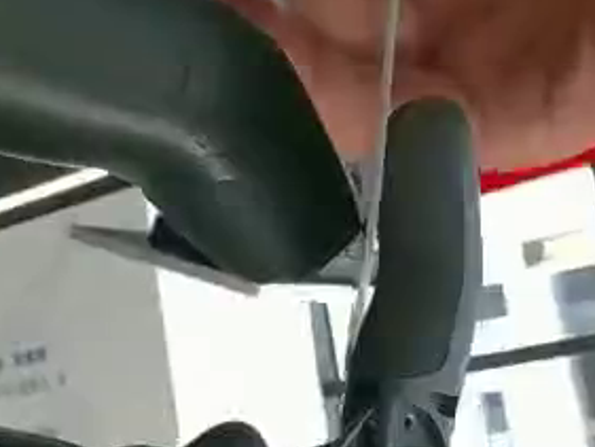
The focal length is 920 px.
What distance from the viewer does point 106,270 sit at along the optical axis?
9.505ft

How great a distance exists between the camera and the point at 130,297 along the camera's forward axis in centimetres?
284.7

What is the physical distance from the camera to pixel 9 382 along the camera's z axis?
2.990 metres

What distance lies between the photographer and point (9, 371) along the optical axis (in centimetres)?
299.8
